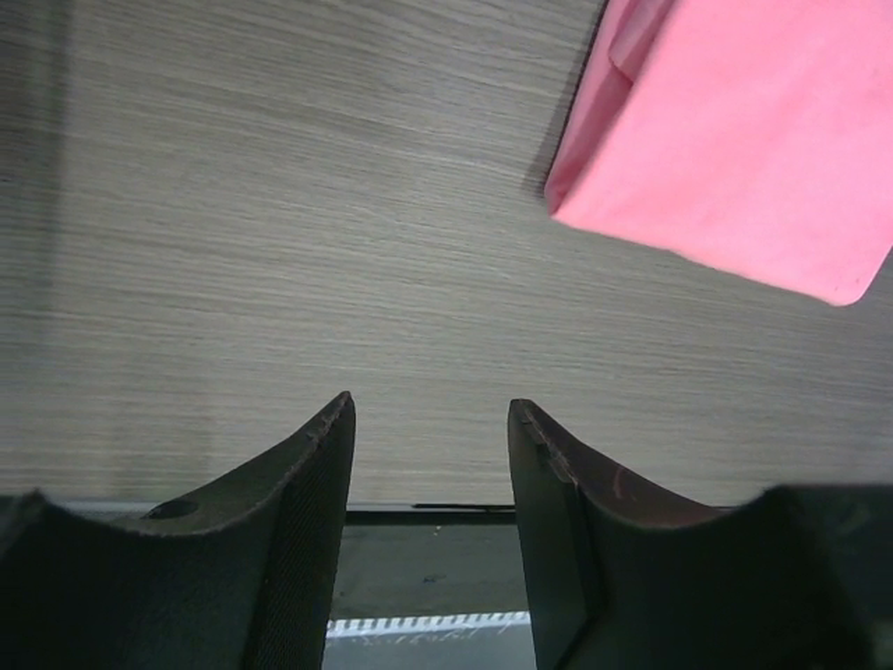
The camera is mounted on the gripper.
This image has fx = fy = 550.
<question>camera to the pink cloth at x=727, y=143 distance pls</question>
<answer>10.2in</answer>
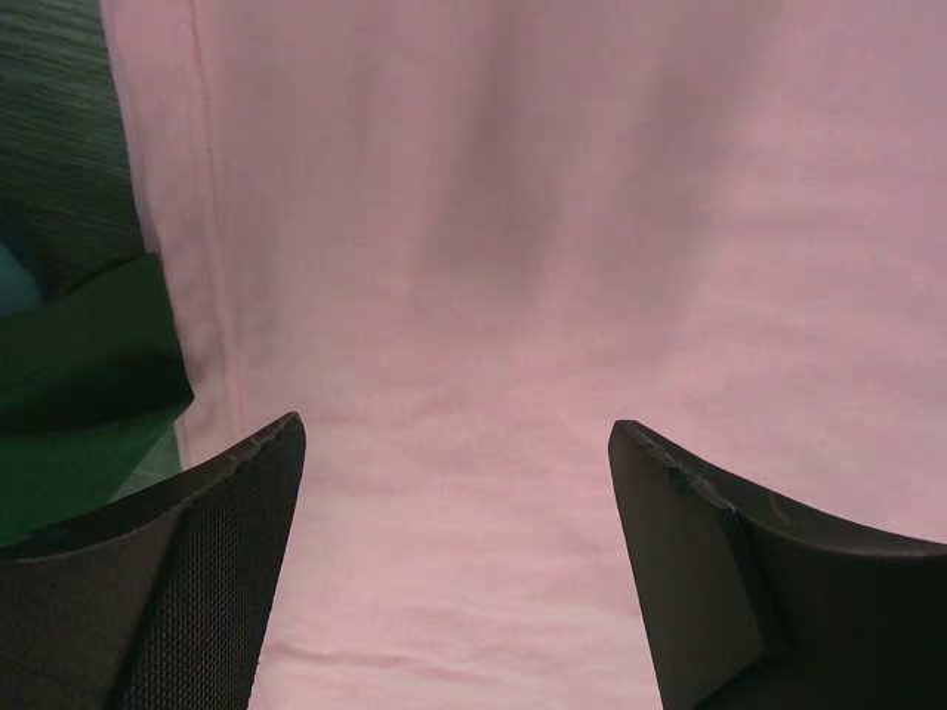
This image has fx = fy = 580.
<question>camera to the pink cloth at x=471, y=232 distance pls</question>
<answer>7.3in</answer>
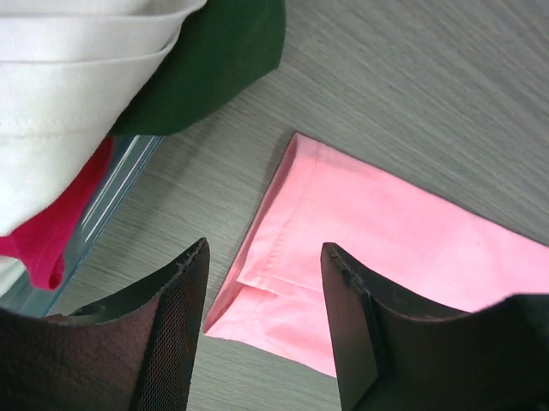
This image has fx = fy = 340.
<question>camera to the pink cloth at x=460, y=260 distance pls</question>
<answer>11.5in</answer>
